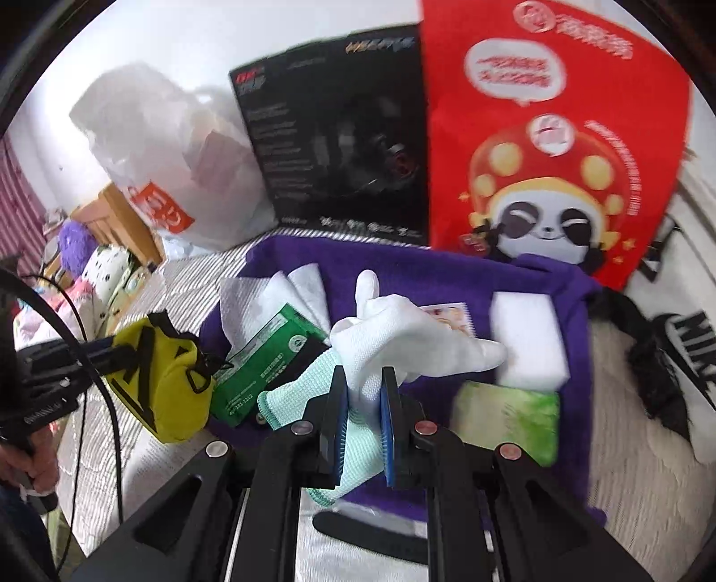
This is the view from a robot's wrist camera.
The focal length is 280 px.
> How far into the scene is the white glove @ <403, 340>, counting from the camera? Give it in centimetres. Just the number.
11.9
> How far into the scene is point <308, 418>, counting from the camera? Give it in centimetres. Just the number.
8.4
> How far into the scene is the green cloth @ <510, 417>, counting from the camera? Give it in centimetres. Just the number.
14.7
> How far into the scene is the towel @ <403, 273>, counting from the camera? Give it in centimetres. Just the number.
25.9
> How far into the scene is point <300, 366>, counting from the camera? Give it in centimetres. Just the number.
21.8
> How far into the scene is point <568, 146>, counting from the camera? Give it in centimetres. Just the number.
13.9
